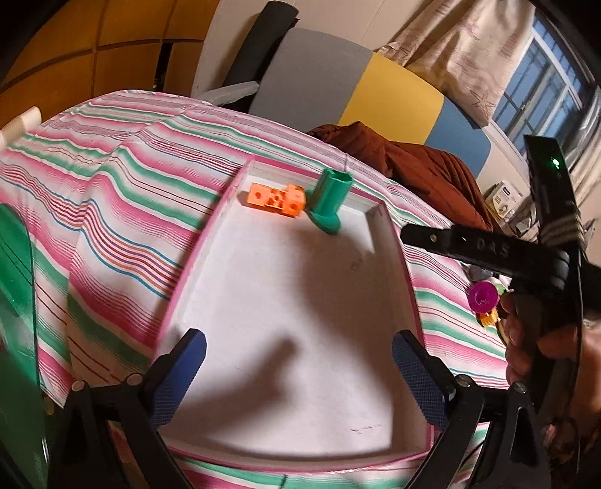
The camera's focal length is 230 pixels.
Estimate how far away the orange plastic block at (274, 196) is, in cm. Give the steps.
True span ≈ 6.2 cm
Endpoints: (249, 190), (305, 204)
Span in the image = √((305 − 249)² + (204 − 190)²) = 58 px
Depth = focal length × true span / span in the image = 230 × 6.2 / 58 = 24.6 cm
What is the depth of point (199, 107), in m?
0.38
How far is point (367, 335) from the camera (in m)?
0.19
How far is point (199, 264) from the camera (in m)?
0.17
